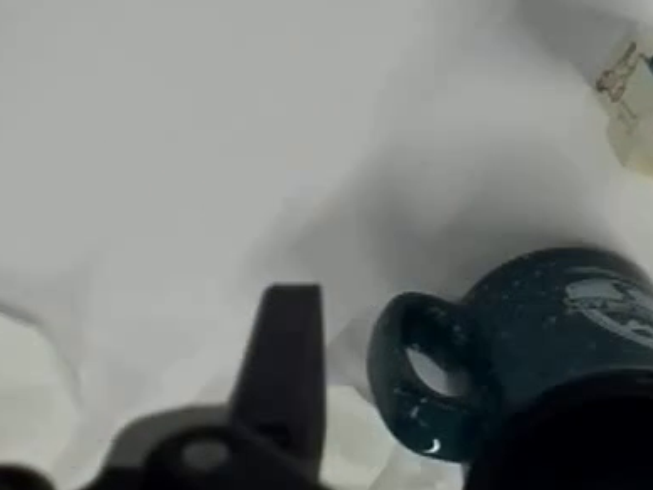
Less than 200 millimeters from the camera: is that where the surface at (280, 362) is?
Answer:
Yes
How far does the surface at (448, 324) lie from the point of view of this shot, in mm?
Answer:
467 millimeters, roughly.
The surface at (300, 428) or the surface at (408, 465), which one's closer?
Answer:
The surface at (300, 428) is in front.
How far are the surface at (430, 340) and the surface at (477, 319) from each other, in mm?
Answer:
Roughly 22 millimeters in a straight line.
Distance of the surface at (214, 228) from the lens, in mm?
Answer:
Its depth is about 472 millimeters.
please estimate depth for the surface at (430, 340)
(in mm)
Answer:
456 millimeters.
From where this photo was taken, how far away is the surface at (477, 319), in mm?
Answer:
Its depth is about 466 millimeters.
